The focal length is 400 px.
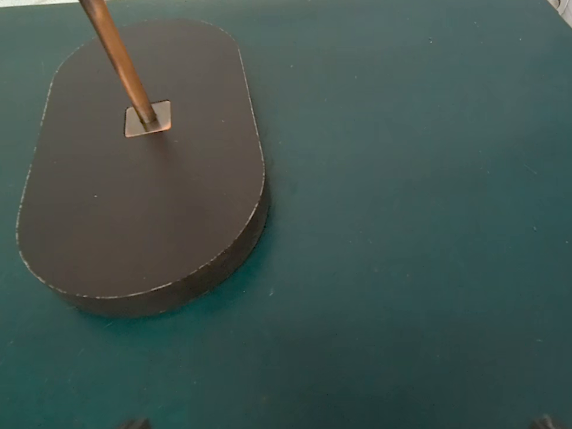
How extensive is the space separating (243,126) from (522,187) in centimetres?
16.8

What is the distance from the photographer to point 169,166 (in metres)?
0.232

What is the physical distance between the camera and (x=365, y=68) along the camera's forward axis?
0.983 feet

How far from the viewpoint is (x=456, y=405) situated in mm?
156

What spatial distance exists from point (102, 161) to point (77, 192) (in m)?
0.023

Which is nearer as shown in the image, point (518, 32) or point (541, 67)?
point (541, 67)

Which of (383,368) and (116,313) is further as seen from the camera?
(116,313)

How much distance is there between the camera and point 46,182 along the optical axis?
8.86 inches

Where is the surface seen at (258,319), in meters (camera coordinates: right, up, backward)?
(-0.012, -0.046, -0.187)

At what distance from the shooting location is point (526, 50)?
304 mm

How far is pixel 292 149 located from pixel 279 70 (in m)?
0.083

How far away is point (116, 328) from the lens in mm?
192

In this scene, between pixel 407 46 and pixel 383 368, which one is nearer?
pixel 383 368

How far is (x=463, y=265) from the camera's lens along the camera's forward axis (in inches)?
7.63

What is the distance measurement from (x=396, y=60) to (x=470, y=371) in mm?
225

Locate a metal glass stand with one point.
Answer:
(145, 168)

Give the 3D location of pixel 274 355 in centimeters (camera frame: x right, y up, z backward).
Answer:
(-0.4, -5.9, -17.6)

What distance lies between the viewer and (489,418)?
0.152 metres
